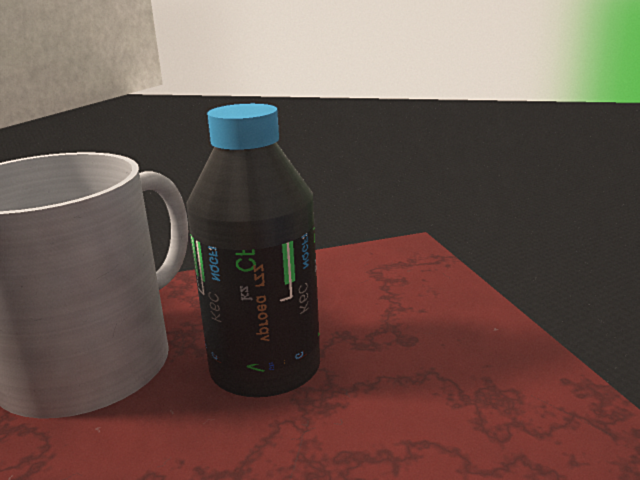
Please determine how far apart the point at column 347, row 204 and the mug seen at column 81, row 282 are. Roughly is fine. My estimate is 225 centimeters.
Camera-to-bottle seen at column 254, row 257 range? Roughly is fine. 26 centimeters or so.
Give an estimate of the distance between the bottle seen at column 254, row 257 and the point at column 492, row 182. Roughly is fine. approx 257 centimeters
How much distance lies between the point at column 61, row 201 and the point at column 33, row 250, point to point? Roughly is fine. I get 9 centimeters.
Let me check the distance from the point at column 161, row 138 to the point at column 74, row 334. Roughly is fine. About 355 centimeters apart.
How far away from the viewer does the mug seen at column 81, row 282 sit? Roughly is fine. 26 centimeters.
Estimate how far from the lens the point at column 492, row 182 is. Roughly is fine. The point at column 492, row 182 sits about 268 centimeters away.
